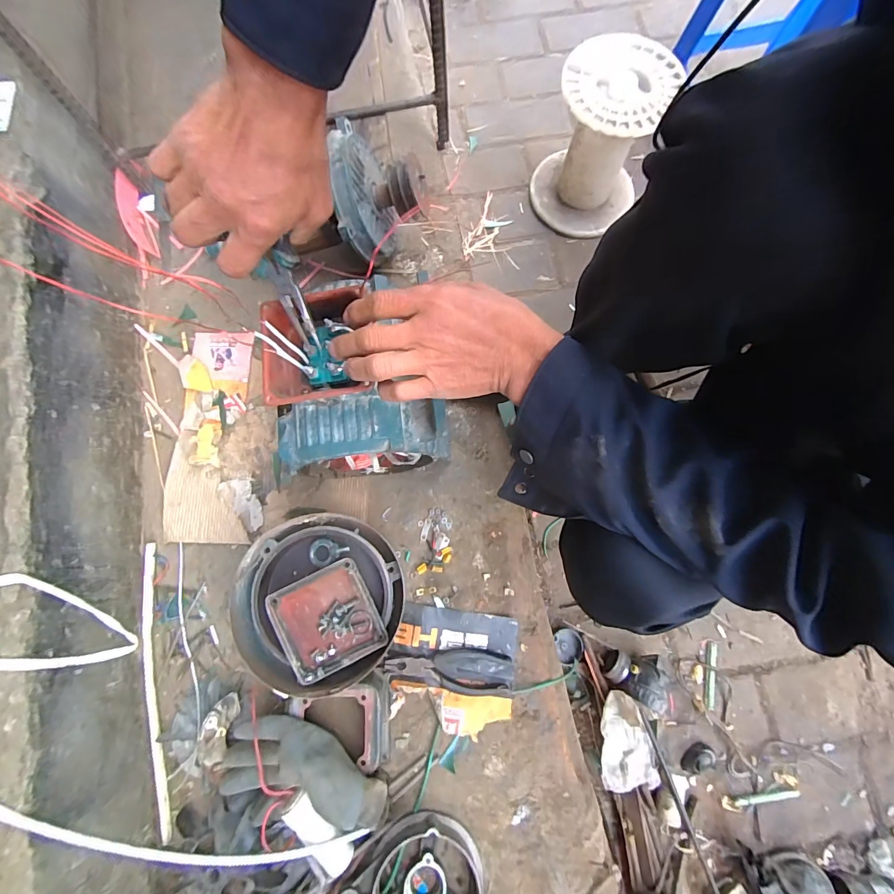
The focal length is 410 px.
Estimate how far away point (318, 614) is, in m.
0.46
